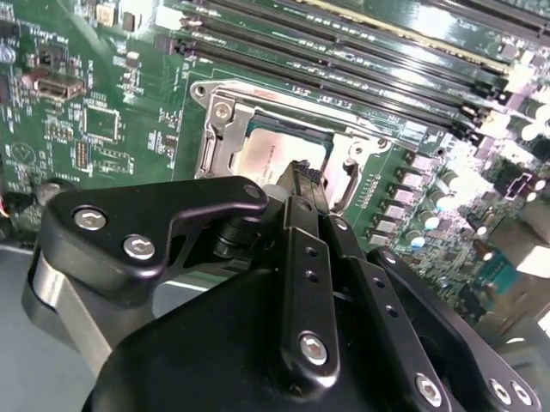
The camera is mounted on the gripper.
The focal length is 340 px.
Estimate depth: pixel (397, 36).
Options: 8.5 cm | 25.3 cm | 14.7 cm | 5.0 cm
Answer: 14.7 cm
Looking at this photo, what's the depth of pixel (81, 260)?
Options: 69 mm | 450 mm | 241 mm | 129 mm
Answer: 69 mm
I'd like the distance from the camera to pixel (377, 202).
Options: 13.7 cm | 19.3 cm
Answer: 19.3 cm
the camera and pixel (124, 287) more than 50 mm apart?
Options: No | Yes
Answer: Yes
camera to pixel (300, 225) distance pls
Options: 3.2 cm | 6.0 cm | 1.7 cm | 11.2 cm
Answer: 11.2 cm
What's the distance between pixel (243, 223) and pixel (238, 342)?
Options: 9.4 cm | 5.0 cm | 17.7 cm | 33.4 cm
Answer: 5.0 cm
